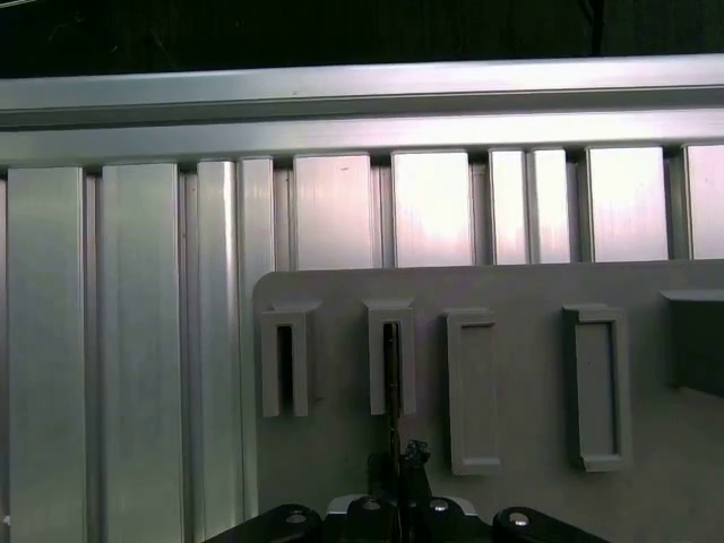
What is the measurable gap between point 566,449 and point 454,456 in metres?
0.047

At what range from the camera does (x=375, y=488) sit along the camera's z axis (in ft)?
0.473

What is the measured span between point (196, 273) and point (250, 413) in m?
0.061

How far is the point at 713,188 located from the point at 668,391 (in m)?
0.085

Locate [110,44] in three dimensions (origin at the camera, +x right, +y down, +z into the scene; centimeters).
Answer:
(-57.1, -53.2, 101.2)

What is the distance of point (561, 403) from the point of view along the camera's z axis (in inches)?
6.79

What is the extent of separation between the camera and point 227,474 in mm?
179

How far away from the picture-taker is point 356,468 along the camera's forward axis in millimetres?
173

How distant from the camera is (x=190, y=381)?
0.180m

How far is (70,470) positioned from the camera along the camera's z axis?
0.588 ft

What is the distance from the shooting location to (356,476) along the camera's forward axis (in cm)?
17.3

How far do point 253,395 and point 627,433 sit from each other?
0.463ft

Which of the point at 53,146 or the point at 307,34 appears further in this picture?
the point at 307,34

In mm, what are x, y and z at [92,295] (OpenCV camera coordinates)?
(-110, 7, 182)

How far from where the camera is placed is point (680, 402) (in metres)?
0.173

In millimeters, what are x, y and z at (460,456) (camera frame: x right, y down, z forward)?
(37, 65, 162)

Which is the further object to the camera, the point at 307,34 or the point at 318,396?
the point at 307,34

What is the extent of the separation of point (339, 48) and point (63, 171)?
0.945 metres

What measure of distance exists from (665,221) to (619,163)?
3.1 centimetres

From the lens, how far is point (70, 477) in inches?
7.06
